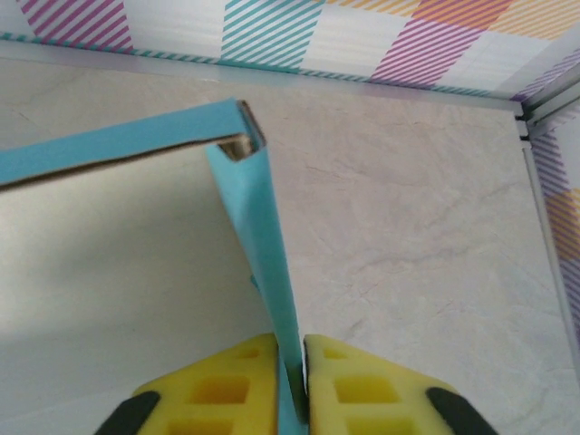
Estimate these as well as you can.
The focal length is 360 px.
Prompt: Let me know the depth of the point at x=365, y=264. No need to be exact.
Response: It's about 35 cm away.

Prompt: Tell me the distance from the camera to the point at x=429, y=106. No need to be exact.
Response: It's about 42 cm away.

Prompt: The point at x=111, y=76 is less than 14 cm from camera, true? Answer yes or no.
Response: no

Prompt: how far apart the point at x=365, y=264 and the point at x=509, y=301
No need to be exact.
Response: I'd say 17 cm.

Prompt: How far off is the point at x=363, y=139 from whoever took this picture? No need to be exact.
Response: I'd say 39 cm.

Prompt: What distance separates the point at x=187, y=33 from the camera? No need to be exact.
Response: It's 34 cm away.

